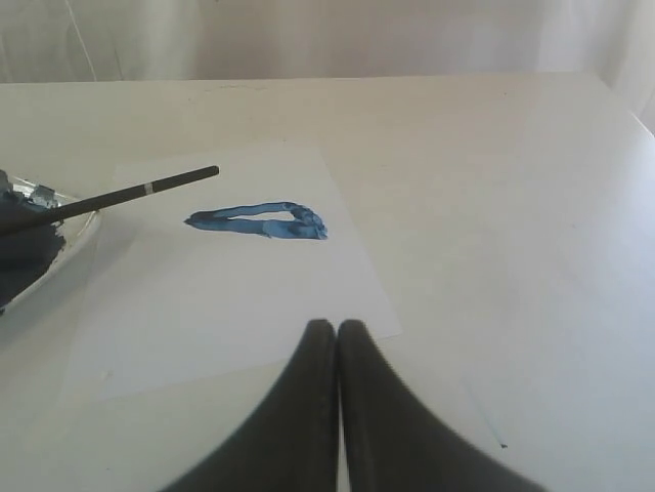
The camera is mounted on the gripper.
distance camera the surface at x=36, y=289
Round it.

15 inches

Can you tell me whether the surface at x=538, y=56 or the surface at x=104, y=240 is closer to the camera?

the surface at x=104, y=240

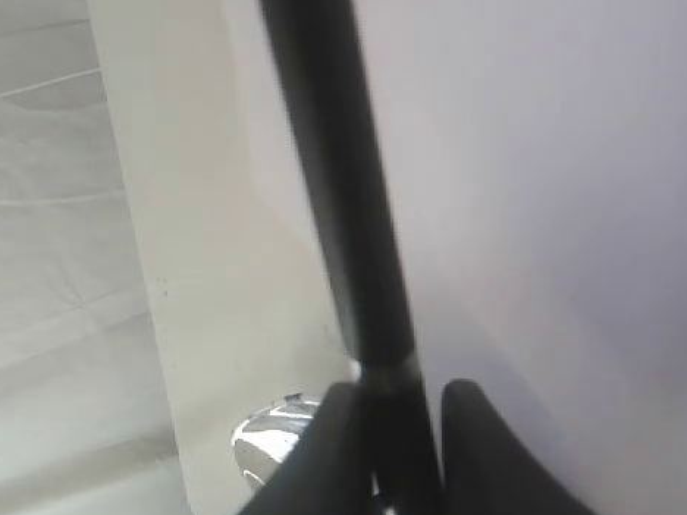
distance camera the surface at x=41, y=13
Round it.

23 inches

Can you tell me whether the surface at x=579, y=154 or the surface at x=216, y=239 is closer to the camera?

the surface at x=579, y=154

